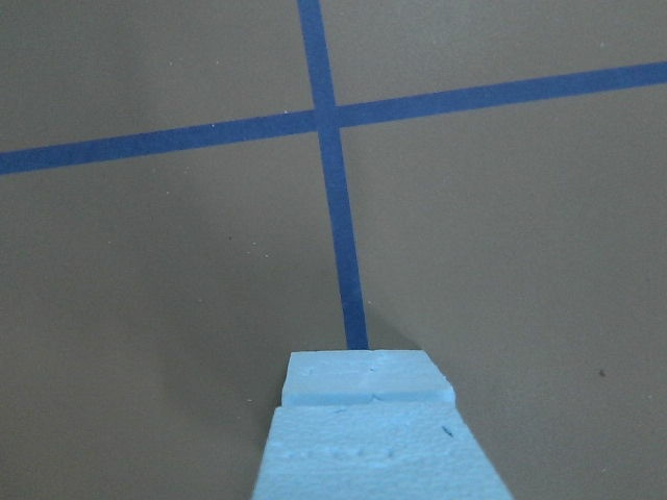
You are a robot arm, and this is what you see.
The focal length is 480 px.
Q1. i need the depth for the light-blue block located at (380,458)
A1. 0.121 m or so.

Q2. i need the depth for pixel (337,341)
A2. 0.223 m or so.

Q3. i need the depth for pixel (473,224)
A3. 0.221 m or so.

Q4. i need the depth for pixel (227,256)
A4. 0.220 m or so.

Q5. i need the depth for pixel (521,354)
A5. 0.224 m or so.

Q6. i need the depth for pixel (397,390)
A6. 0.167 m or so.

